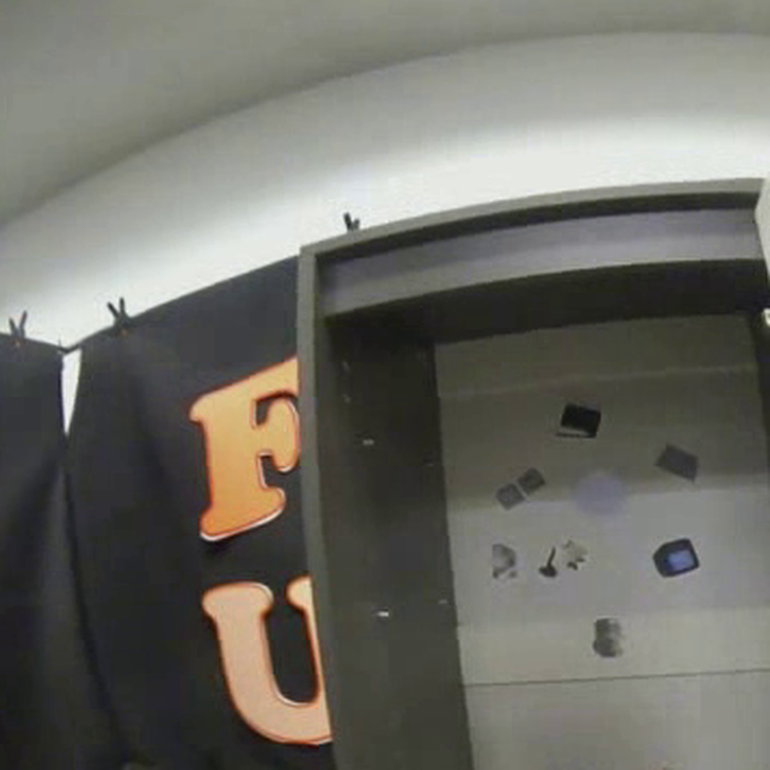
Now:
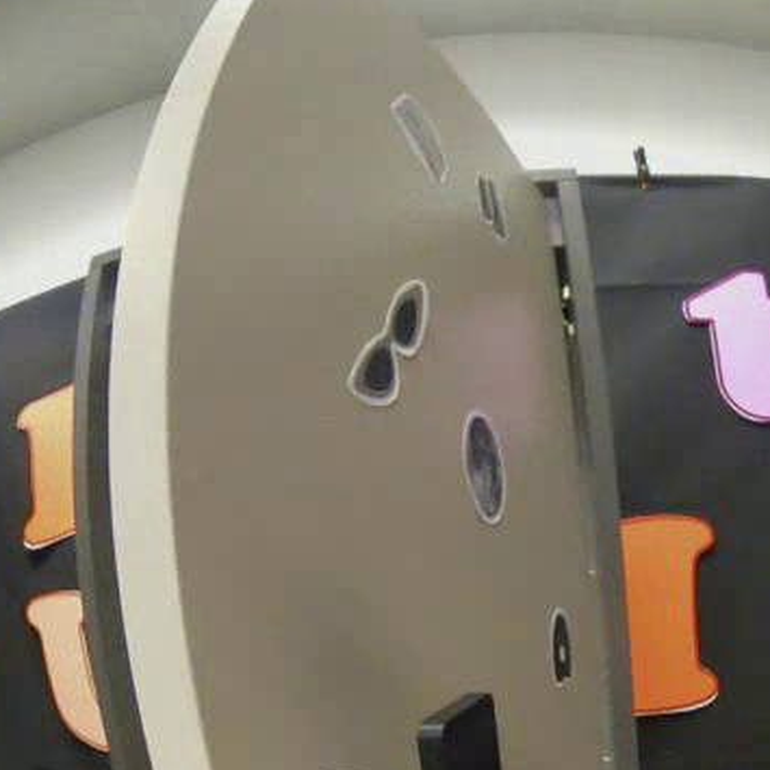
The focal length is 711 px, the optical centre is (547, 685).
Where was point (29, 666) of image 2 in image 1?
[202, 655]
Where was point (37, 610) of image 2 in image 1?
[213, 600]
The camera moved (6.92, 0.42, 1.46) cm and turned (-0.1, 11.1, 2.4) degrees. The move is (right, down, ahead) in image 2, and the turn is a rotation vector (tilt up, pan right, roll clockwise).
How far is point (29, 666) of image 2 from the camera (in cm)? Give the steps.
Match in image 1: (202, 655)
Lens distortion: too large to triangulate
Estimated depth ≈ 84.1 cm
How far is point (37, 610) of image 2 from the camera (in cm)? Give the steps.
Match in image 1: (213, 600)
Lens distortion: too large to triangulate
Estimated depth ≈ 82.9 cm
